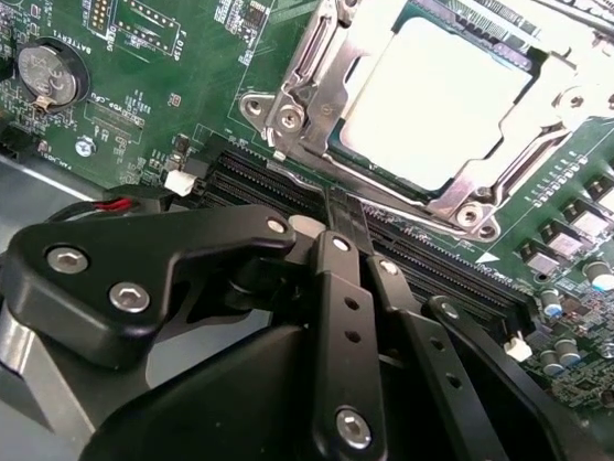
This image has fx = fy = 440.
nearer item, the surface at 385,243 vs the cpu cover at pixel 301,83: The cpu cover at pixel 301,83.
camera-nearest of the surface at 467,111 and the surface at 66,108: The surface at 467,111.
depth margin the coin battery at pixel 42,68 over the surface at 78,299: 77 mm.
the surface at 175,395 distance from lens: 63 mm.
